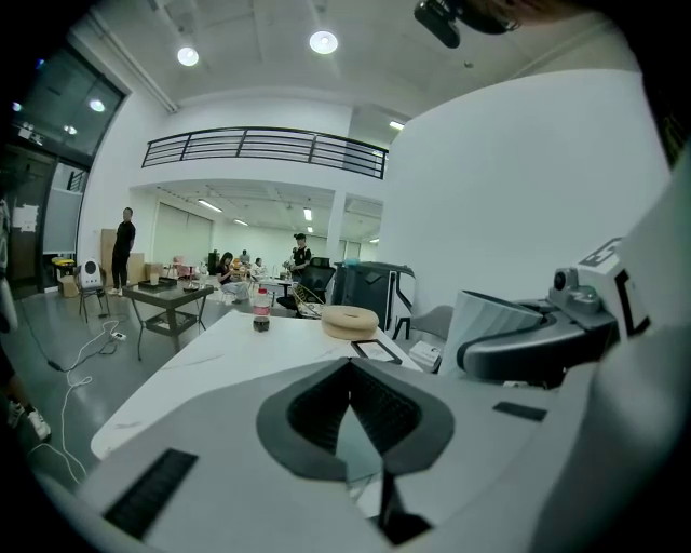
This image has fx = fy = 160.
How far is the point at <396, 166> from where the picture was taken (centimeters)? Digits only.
249.5

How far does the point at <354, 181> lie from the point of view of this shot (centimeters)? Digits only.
284.2

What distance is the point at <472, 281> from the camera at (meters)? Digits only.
1.072

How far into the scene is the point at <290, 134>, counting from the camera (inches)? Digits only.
104.4

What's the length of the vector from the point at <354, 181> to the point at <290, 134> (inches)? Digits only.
69.7

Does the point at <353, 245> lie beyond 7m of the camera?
Nope

